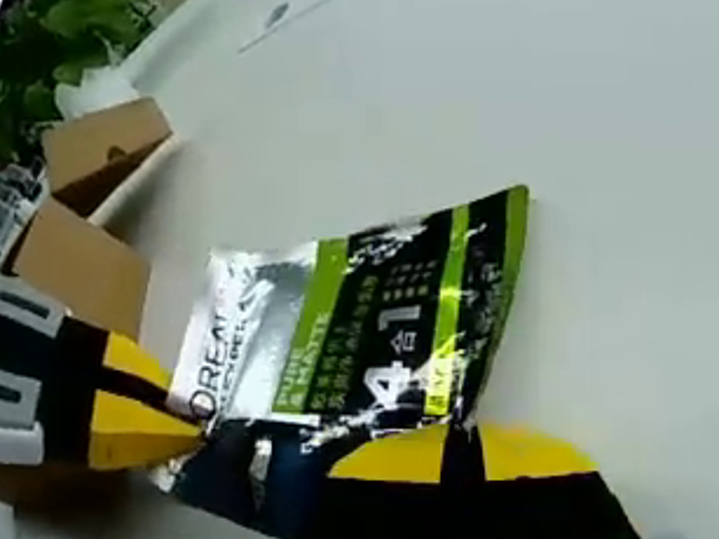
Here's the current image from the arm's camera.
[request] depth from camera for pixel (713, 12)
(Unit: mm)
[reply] 130 mm
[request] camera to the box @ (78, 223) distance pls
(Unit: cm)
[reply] 28.2 cm
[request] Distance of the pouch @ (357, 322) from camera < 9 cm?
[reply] no
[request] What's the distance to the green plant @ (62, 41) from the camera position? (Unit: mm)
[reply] 577 mm
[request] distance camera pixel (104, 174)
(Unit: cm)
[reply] 34.1 cm
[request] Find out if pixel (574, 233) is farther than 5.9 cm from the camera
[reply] yes
